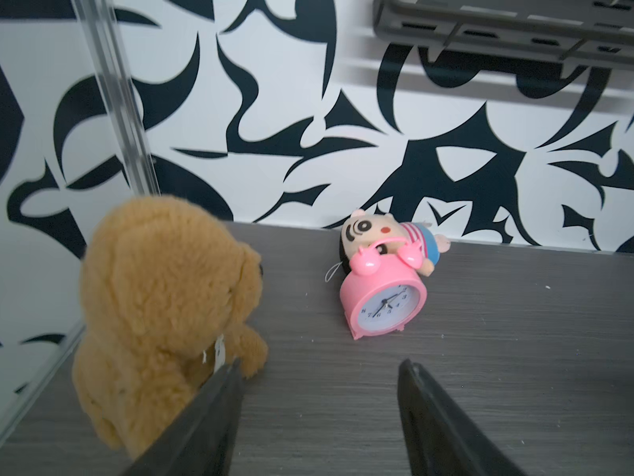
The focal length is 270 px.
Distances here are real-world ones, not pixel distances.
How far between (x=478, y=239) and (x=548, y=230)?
0.483 ft

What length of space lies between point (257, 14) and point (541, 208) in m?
0.622

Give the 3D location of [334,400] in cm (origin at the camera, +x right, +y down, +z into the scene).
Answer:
(1.9, 16.7, 29.9)

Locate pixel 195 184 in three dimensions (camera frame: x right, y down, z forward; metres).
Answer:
(-0.230, -0.095, 0.498)

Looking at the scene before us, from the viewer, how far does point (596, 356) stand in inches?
15.12

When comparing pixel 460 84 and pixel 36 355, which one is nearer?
pixel 36 355

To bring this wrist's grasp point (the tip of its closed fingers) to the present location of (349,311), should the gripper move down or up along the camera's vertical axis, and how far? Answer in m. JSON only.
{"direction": "down", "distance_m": 0.034}

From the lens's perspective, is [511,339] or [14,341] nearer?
[14,341]

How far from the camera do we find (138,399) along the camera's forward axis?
0.144 meters

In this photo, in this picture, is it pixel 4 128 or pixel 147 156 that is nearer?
pixel 4 128

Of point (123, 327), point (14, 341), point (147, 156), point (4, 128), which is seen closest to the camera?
point (123, 327)

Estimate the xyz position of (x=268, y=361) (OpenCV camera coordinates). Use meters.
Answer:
(-0.058, 0.138, 0.322)

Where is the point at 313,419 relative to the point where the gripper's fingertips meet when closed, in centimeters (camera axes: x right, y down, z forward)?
(-0.4, 12.9, 18.6)

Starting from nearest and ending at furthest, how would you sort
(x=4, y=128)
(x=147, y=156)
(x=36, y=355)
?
(x=4, y=128) → (x=36, y=355) → (x=147, y=156)

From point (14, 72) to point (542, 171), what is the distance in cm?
78.5

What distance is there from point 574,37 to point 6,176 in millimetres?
655

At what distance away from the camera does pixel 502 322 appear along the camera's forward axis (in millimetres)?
409

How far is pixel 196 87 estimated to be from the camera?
41.2cm

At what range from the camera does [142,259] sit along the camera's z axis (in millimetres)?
146

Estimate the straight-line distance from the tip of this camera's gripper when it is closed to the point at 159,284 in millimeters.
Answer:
104

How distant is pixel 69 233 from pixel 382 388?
44.9 cm

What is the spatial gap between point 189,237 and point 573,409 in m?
0.456

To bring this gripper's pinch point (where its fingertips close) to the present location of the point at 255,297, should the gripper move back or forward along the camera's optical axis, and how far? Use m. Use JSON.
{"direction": "forward", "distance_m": 0.114}

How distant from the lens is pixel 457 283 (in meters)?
0.463

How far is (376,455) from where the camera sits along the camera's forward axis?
0.267m

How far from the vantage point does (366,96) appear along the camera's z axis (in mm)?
430

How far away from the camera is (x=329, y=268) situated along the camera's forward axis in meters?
0.454
